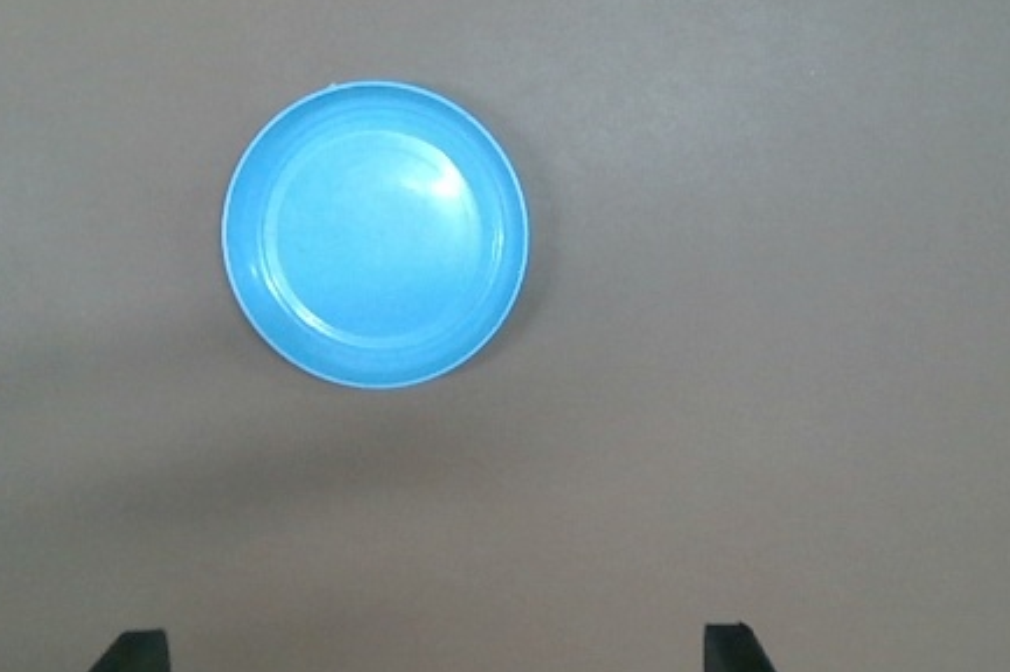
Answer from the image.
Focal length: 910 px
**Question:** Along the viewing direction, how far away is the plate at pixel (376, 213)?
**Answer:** Close to 0.596m.

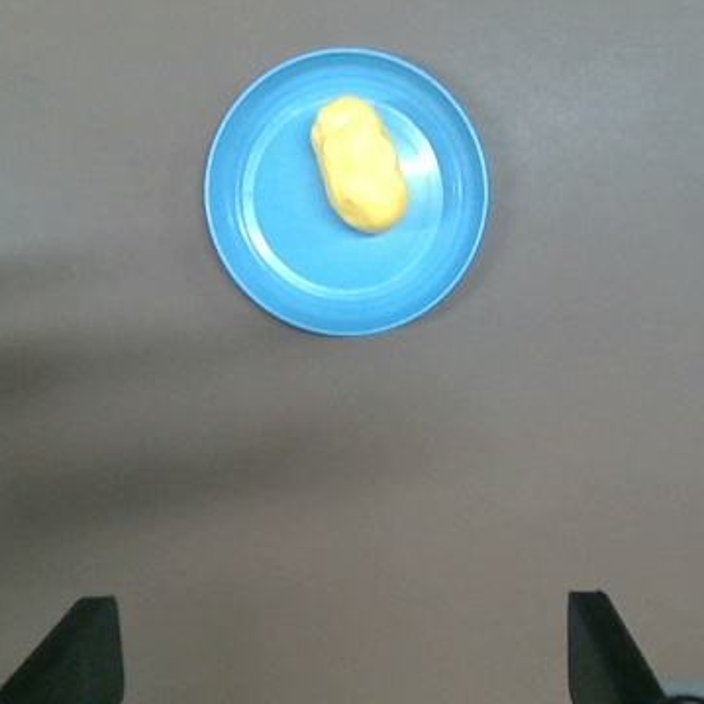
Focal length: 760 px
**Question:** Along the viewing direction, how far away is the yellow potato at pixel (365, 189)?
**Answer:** Close to 0.504m.

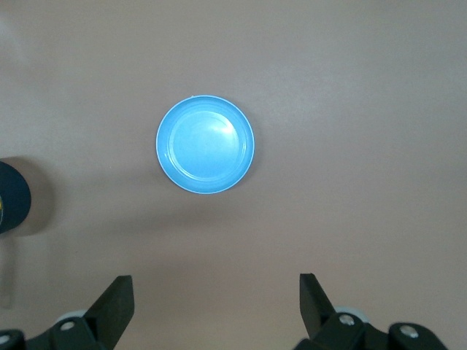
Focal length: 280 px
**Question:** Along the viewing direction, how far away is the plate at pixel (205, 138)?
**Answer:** Close to 0.581m.

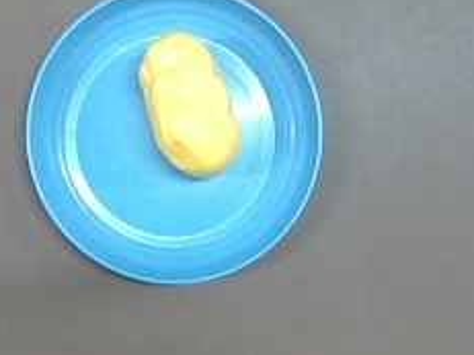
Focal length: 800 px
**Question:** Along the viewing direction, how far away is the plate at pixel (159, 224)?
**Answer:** Close to 0.552m.

